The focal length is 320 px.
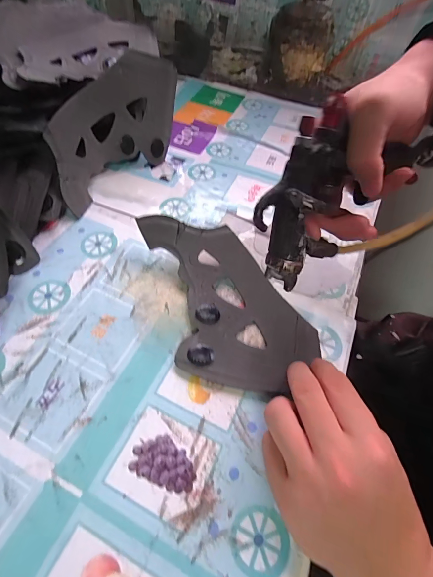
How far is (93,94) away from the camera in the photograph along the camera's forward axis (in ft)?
1.213

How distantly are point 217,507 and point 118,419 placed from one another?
0.098 m

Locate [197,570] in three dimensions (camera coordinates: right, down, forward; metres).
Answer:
(-0.012, 0.182, 0.216)

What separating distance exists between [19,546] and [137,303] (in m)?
0.194

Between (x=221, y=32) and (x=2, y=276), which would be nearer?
(x=2, y=276)

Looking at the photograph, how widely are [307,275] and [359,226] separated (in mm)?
101

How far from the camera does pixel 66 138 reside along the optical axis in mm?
368

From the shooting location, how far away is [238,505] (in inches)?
9.36

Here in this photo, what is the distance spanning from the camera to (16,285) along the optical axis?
32.4 centimetres

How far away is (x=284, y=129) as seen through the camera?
0.534 meters

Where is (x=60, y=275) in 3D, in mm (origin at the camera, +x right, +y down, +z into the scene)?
(-165, -14, 335)

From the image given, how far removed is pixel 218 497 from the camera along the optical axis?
23.9cm

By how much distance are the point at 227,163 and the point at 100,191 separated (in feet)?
0.614

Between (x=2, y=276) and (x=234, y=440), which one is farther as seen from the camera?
(x=2, y=276)

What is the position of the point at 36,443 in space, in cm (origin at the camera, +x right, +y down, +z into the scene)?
(-13.9, 11.9, 25.0)

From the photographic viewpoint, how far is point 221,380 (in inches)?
11.04

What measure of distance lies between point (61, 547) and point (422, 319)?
545mm

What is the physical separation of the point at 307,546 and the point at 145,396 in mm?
153

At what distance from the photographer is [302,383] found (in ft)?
0.745

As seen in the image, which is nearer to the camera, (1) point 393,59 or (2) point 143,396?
(2) point 143,396

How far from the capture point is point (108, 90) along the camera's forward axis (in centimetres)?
37.6

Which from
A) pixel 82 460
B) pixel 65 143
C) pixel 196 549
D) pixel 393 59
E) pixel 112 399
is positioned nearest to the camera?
pixel 196 549

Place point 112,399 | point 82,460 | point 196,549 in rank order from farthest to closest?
point 112,399
point 82,460
point 196,549
